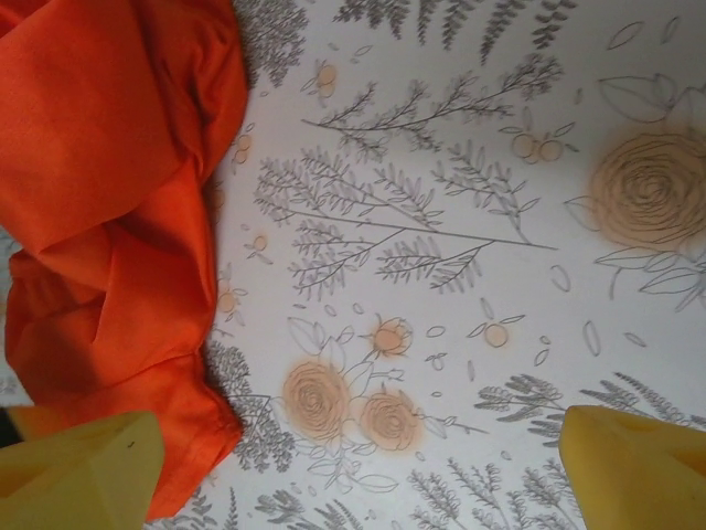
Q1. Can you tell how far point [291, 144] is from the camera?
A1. 22.7 centimetres

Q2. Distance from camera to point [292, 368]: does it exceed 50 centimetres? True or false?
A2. False

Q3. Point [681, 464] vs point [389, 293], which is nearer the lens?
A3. Point [681, 464]

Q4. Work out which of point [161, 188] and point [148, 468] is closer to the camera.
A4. Point [148, 468]

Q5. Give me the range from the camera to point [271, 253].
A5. 23.3 centimetres

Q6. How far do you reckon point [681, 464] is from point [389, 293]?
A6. 13.9 centimetres

